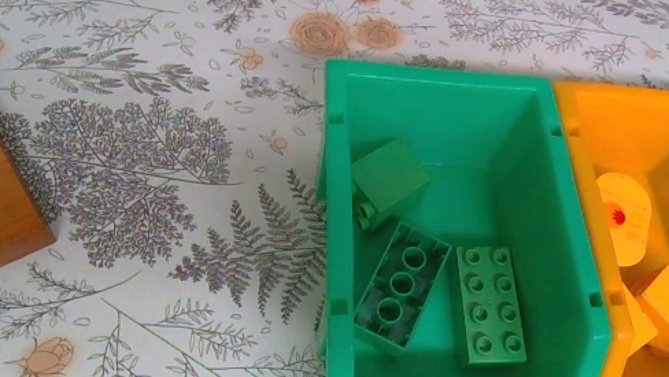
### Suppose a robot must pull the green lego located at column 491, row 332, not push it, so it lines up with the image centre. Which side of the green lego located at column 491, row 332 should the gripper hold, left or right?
left

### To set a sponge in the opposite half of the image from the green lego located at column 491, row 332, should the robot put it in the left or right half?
left

